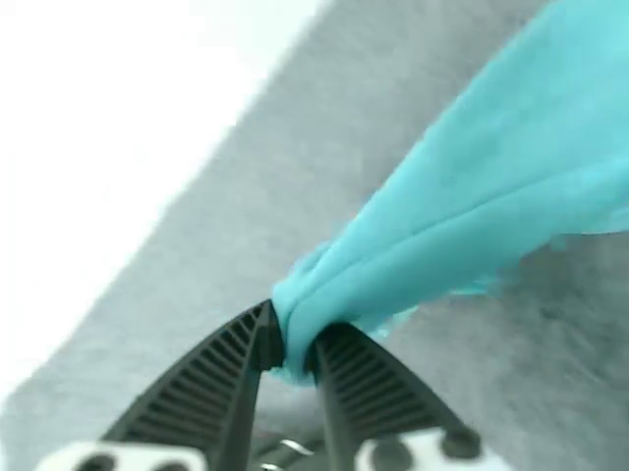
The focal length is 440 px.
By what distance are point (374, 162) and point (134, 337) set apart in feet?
1.059

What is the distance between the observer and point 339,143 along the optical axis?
1.360 ft

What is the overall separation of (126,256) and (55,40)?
247 mm

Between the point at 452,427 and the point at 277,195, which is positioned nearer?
the point at 452,427

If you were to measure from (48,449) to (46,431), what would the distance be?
0.021 meters

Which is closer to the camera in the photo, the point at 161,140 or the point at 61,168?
the point at 61,168

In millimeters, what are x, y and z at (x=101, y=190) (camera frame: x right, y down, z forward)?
(-213, -46, 450)

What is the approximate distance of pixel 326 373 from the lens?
0.104 m

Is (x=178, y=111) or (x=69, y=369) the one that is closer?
(x=178, y=111)

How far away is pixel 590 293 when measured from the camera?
0.293 metres

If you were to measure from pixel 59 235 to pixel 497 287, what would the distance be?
16.42 inches

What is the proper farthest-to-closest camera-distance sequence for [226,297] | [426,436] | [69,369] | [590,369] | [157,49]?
1. [69,369]
2. [226,297]
3. [157,49]
4. [590,369]
5. [426,436]

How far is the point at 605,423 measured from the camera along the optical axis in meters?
0.273

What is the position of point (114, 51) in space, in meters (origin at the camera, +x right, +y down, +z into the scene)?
(-0.166, -0.155, 0.373)

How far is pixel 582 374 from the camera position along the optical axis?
0.936 ft

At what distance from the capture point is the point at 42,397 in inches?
21.35

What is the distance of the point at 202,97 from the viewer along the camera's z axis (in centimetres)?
44.5

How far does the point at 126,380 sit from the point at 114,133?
260mm

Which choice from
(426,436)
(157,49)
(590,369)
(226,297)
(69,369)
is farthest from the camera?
(69,369)

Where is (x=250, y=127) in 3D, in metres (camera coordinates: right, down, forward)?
(-0.067, -0.118, 0.475)

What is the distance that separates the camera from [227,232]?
458 mm

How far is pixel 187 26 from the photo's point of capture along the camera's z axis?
0.394 meters

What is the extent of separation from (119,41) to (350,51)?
207 millimetres
